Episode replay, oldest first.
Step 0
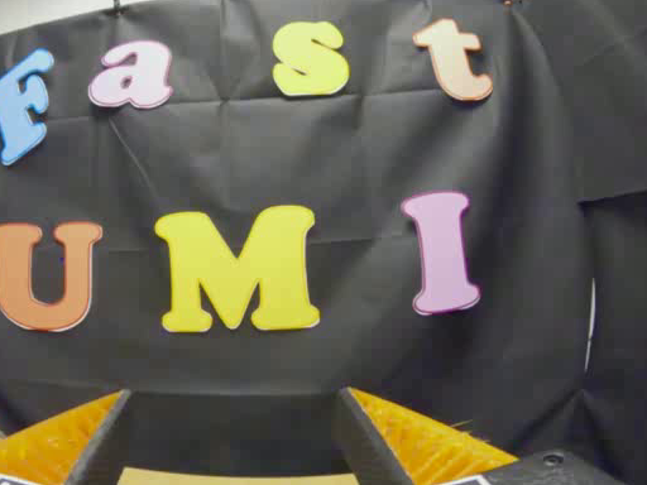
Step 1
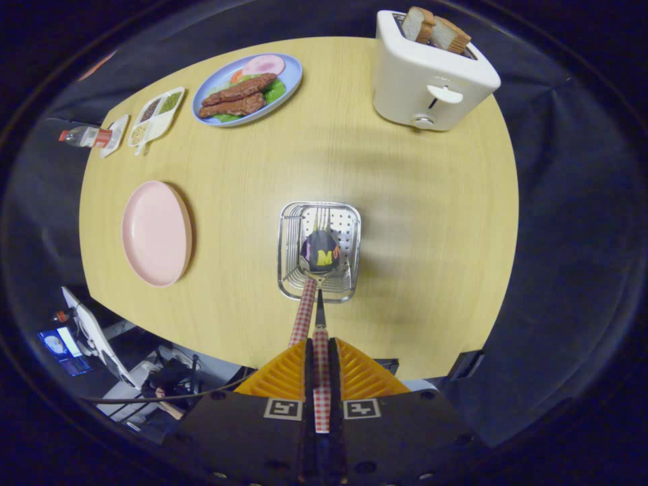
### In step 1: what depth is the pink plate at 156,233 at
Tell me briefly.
Looks like 0.319 m.

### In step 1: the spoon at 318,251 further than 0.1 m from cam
Yes.

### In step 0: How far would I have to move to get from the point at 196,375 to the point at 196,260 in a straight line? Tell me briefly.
~0.291 m

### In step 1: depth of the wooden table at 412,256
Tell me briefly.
Around 0.289 m.

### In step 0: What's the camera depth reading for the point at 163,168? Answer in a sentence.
It's 0.872 m away.

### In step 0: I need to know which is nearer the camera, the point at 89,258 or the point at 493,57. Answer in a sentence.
The point at 89,258 is the nearer one.

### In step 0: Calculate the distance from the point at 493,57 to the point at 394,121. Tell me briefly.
About 0.426 m, straight-line.

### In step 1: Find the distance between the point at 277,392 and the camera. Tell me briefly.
0.067 m or so.

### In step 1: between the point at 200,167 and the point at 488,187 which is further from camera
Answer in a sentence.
The point at 200,167 is the more distant one.

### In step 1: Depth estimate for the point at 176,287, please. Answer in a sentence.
I'd estimate 0.336 m.

